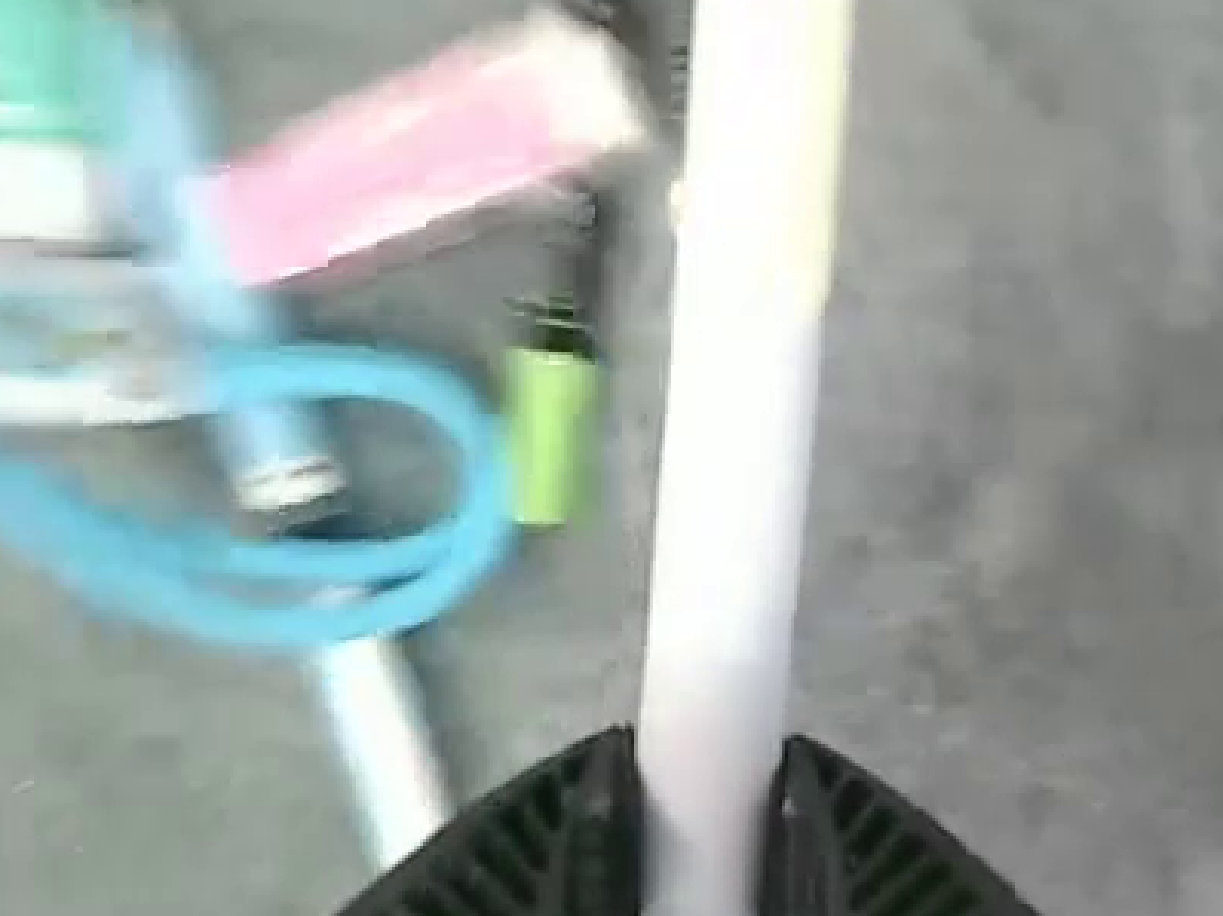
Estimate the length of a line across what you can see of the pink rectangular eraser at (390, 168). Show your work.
True size ≈ 6.0 cm
Endpoints: (227, 244), (622, 63)
Apparent size = √((622 − 227)² + (244 − 63)²) = 434 px
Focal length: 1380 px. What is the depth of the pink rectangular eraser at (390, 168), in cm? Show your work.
Depth = focal length × true size / apparent size = 1380 × 6.0 / 434 = 19.1 cm
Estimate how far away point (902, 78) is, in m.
0.208
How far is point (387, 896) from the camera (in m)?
0.103
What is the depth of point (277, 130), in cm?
20.0
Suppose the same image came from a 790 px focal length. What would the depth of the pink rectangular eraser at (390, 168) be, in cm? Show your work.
Depth = focal length × true size / apparent size = 790 × 6.0 / 434 = 10.9 cm
